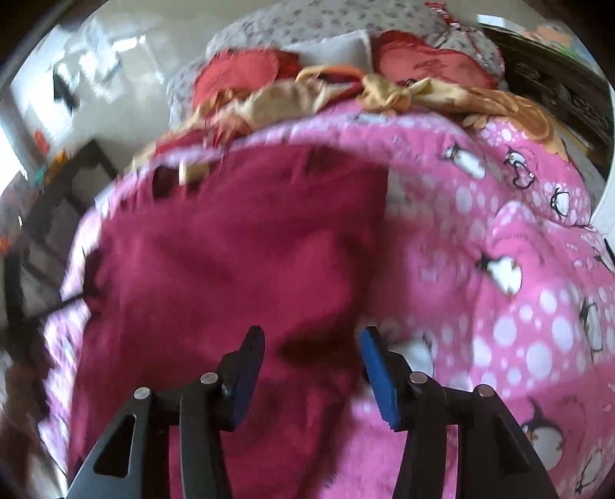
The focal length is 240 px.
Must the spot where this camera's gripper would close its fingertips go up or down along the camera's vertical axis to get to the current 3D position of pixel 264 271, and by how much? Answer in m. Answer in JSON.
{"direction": "up", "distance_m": 0.037}

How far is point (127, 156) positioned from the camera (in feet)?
3.706

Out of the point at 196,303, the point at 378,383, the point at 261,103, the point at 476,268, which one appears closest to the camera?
the point at 378,383

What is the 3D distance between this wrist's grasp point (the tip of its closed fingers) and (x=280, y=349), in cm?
2.7

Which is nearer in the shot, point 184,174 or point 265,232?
point 265,232

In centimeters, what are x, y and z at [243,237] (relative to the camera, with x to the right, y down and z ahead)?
(-5.2, -2.8, 18.3)

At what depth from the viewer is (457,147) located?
0.613 ft

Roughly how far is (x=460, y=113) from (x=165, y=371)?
547mm

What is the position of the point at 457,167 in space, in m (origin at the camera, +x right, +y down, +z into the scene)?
(0.144, -0.102, 0.181)

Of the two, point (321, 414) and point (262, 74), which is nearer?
point (321, 414)

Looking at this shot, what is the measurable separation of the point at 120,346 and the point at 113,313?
51mm

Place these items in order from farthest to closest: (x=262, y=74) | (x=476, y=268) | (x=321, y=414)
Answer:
1. (x=262, y=74)
2. (x=476, y=268)
3. (x=321, y=414)

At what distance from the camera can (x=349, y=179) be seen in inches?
5.84

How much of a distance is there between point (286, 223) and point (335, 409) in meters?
0.126

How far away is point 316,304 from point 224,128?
28.8cm

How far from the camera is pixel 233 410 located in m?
0.064

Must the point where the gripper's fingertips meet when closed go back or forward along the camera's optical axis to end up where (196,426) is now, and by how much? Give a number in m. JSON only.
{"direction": "back", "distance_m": 0.078}

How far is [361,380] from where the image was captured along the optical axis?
5.45 inches

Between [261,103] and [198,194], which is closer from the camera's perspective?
[198,194]

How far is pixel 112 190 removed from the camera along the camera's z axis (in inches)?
14.25

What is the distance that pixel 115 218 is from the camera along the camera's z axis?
0.243 m

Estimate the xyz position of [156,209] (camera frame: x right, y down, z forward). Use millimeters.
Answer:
(-177, -73, 228)

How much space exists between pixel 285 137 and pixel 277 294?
0.627ft

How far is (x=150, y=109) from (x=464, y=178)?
154.4 cm

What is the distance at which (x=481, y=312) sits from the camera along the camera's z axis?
135 mm

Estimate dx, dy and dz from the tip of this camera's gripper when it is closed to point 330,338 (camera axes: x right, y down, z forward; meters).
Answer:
(0.012, 0.004, 0.011)

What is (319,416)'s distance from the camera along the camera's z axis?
4.93 inches
